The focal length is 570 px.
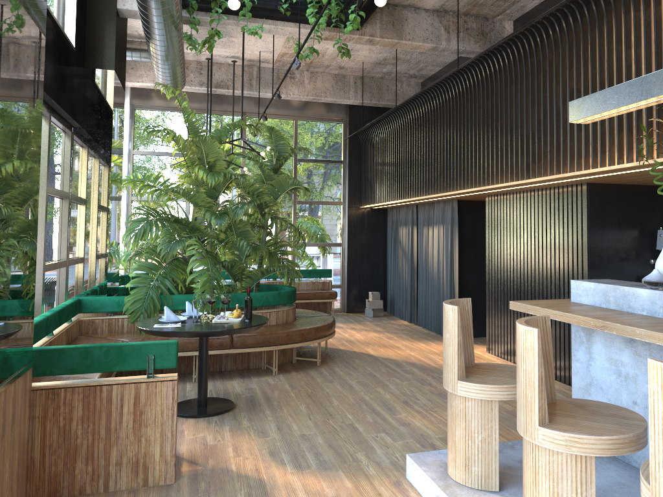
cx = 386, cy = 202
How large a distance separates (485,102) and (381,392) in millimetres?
3331

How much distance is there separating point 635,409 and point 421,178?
530 cm

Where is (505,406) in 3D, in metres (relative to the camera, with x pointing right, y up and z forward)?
(1.06, -1.80, 5.06)

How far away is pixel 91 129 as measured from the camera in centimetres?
614

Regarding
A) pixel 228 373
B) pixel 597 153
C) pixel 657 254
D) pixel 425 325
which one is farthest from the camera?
pixel 425 325

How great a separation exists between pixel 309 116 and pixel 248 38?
8.77 feet

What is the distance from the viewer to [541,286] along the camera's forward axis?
627 cm

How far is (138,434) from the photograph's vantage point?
3424 mm

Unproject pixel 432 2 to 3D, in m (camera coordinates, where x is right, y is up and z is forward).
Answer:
(0.58, 2.53, 7.28)

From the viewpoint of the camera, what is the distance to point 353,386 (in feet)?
18.7

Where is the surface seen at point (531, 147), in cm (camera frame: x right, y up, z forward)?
(141, 53, 561)

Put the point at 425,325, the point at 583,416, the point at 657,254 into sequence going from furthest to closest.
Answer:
the point at 425,325
the point at 657,254
the point at 583,416

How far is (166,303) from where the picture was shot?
617cm

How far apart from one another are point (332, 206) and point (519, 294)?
5.38m

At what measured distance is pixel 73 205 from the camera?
6.05m

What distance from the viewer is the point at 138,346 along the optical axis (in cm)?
347

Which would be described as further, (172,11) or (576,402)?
(172,11)

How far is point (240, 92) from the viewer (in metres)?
10.0

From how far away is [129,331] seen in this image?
6.05 meters

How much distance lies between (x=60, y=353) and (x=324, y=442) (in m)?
1.87

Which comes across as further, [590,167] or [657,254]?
[657,254]

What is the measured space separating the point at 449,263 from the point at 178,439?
488cm

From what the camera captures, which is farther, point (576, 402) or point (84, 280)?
point (84, 280)
